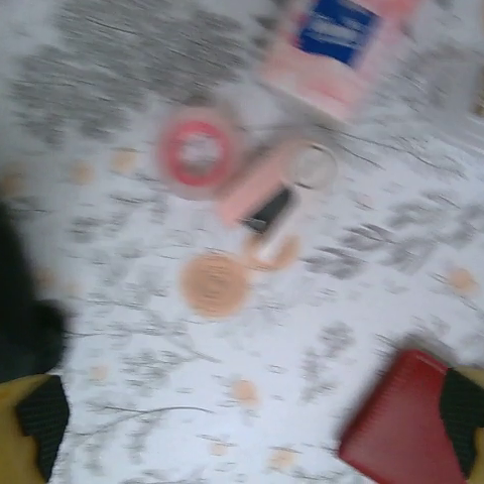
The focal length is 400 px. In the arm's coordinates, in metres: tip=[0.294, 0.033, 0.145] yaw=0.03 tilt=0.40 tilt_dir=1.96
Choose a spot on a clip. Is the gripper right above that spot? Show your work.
Clip: pixel (266, 202)
Where the gripper would land: (285, 288)
Error right in the picture ≈ -0.008 m
Error up in the picture ≈ 0.049 m
Picture right, in the arm's axes = (cos(yaw), sin(yaw)) = (cos(0.03), sin(0.03)) = (1.000, 0.030)
Picture up, in the arm's axes = (-sin(yaw), cos(yaw)) = (-0.030, 1.000)
Move = error right × picture right + error up × picture up = -0.008 × (1.000, 0.030) + 0.049 × (-0.030, 1.000) = (-0.009, 0.049) m
Target = tip + move = (0.294, 0.033) + (-0.009, 0.049) = (0.285, 0.082) m
Length of the move = √((-0.009)² + 0.049²) = 0.050 m
Lined up (within 0.02 m)? 0.050 ≥ 0.02, so no
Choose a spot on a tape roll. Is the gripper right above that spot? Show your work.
Tape roll: pixel (196, 151)
Where the gripper would land: (285, 288)
Error right in the picture ≈ -0.049 m
Error up in the picture ≈ 0.078 m
Picture right, in the arm's axes = (cos(yaw), sin(yaw)) = (cos(0.03), sin(0.03)) = (1.000, 0.030)
Picture up, in the arm's axes = (-sin(yaw), cos(yaw)) = (-0.030, 1.000)
Move = error right × picture right + error up × picture up = -0.049 × (1.000, 0.030) + 0.078 × (-0.030, 1.000) = (-0.051, 0.077) m
Target = tip + move = (0.294, 0.033) + (-0.051, 0.077) = (0.243, 0.110) m
Length of the move = √((-0.051)² + 0.077²) = 0.092 m
Lined up (within 0.02 m)? 0.092 ≥ 0.02, so no
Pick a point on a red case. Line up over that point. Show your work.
Red case: pixel (407, 424)
Where the gripper would land: (285, 288)
Error right in the picture ≈ 0.067 m
Error up in the picture ≈ -0.072 m
Picture right, in the arm's axes = (cos(yaw), sin(yaw)) = (cos(0.03), sin(0.03)) = (1.000, 0.030)
Picture up, in the arm's axes = (-sin(yaw), cos(yaw)) = (-0.030, 1.000)
Move = error right × picture right + error up × picture up = 0.067 × (1.000, 0.030) + (-0.072) × (-0.030, 1.000) = (0.069, -0.070) m
Target = tip + move = (0.294, 0.033) + (0.069, -0.070) = (0.363, -0.037) m
Length of the move = √(0.069² + (-0.070)²) = 0.098 m
Lined up to begin with (within 0.02 m)? 0.098 ≥ 0.02, so no
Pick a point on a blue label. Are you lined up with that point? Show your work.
Blue label: pixel (332, 45)
Where the gripper would land: (285, 288)
Error right in the picture ≈ 0.026 m
Error up in the picture ≈ 0.121 m
Picture right, in the arm's axes = (cos(yaw), sin(yaw)) = (cos(0.03), sin(0.03)) = (1.000, 0.030)
Picture up, in the arm's axes = (-sin(yaw), cos(yaw)) = (-0.030, 1.000)
Move = error right × picture right + error up × picture up = 0.026 × (1.000, 0.030) + 0.121 × (-0.030, 1.000) = (0.022, 0.122) m
Target = tip + move = (0.294, 0.033) + (0.022, 0.122) = (0.316, 0.155) m
Length of the move = √(0.022² + 0.122²) = 0.124 m
Lined up (within 0.02 m)? 0.124 ≥ 0.02, so no
